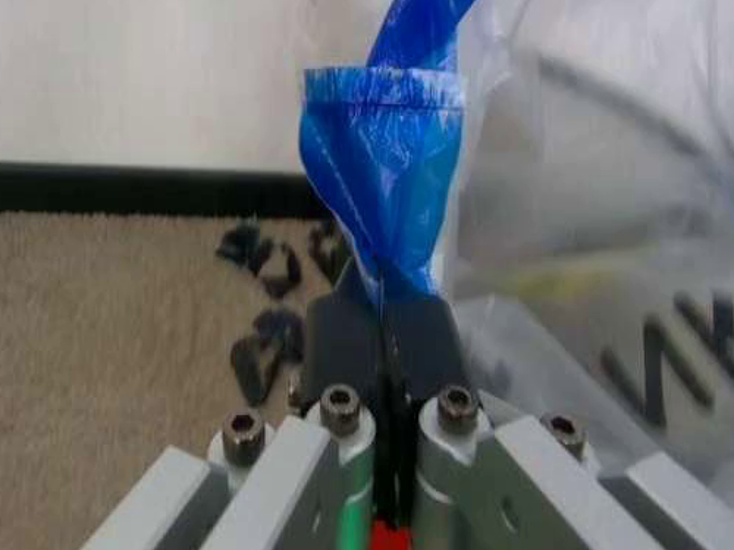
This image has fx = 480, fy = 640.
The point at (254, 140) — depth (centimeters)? Estimated at 52.2 cm.
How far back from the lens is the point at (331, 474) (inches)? Its depth is about 3.2 in.
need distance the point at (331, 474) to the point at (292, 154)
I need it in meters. Just about 0.480 m.
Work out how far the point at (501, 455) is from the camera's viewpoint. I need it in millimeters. Somewhere near 77 mm.
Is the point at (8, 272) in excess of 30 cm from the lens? yes
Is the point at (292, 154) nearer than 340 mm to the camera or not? no
